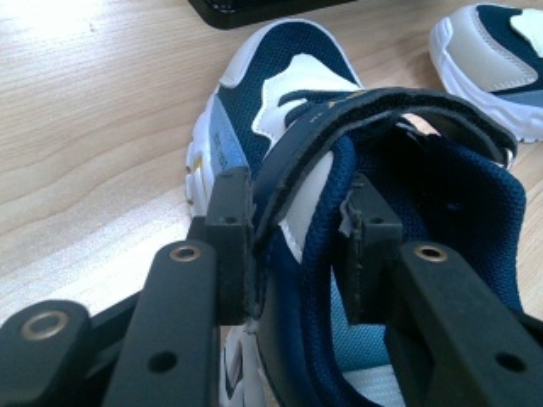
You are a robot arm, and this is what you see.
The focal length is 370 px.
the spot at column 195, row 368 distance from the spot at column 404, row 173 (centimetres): 9.4
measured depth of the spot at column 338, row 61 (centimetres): 17.8
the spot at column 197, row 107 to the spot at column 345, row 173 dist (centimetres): 13.2
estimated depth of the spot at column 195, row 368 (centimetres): 5.0
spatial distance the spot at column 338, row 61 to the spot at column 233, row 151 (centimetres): 8.2
